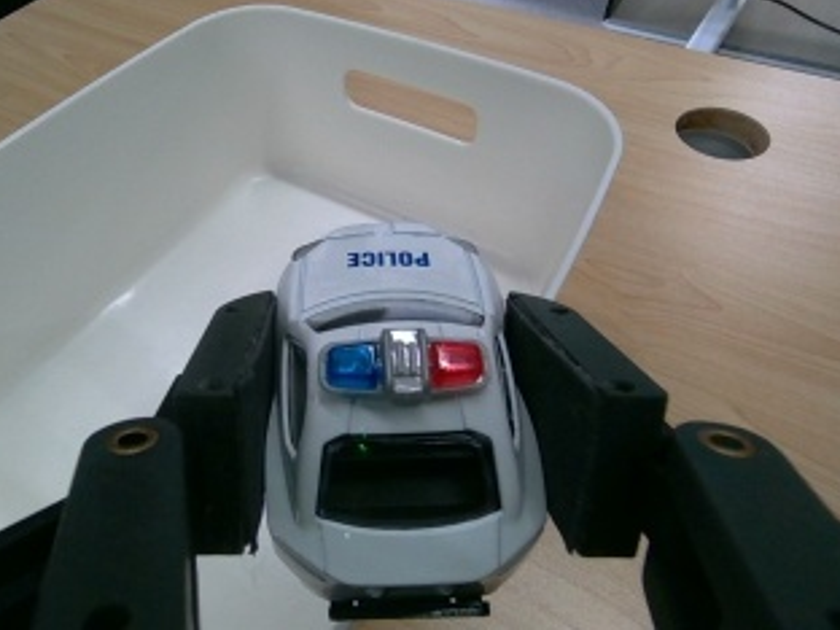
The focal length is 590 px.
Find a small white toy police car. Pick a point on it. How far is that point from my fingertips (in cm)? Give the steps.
Where the fingertips would meet: at (387, 340), depth ≈ 11.2 cm
Small white toy police car: at (402, 453), depth ≈ 8.0 cm
Ahead = object depth - fingertip depth = 8.0 - 11.2 = -3.2 cm
Right of the fingertips ≈ 0.0 cm
Down from the fingertips ≈ 1.4 cm
Straight-line distance = sqrt(ahead^2 + right^2 + down^2) = sqrt((-3.2)^2 + 0.0^2 + 1.4^2) = 3.5 cm
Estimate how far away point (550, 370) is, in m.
0.083
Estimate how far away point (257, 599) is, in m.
0.206
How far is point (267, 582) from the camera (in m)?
0.209
